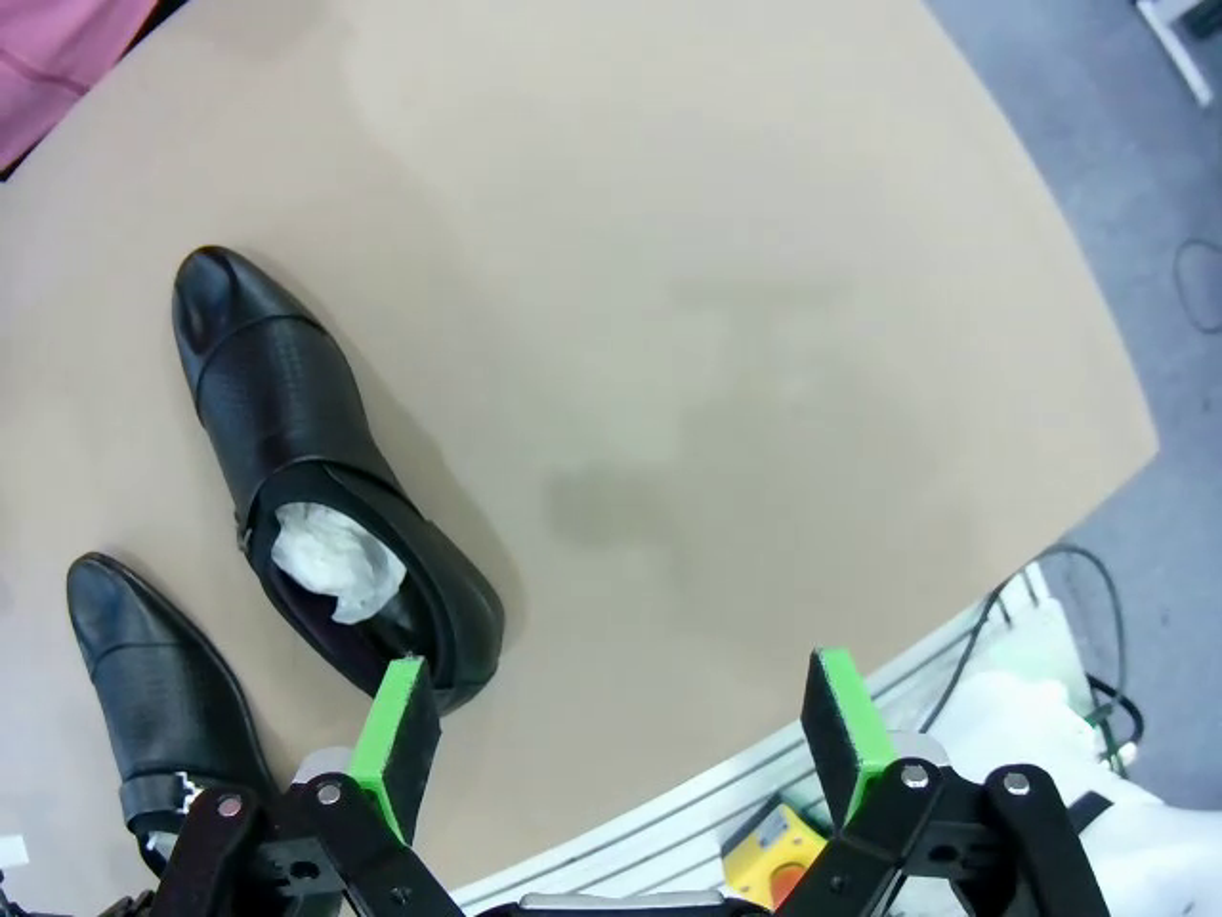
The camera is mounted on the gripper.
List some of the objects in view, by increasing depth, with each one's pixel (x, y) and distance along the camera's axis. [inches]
black leather shoe: [277, 400], 11.3 in
white crumpled paper: [321, 549], 11.5 in
black leather shoe: [180, 723], 12.5 in
yellow emergency stop box: [766, 856], 18.1 in

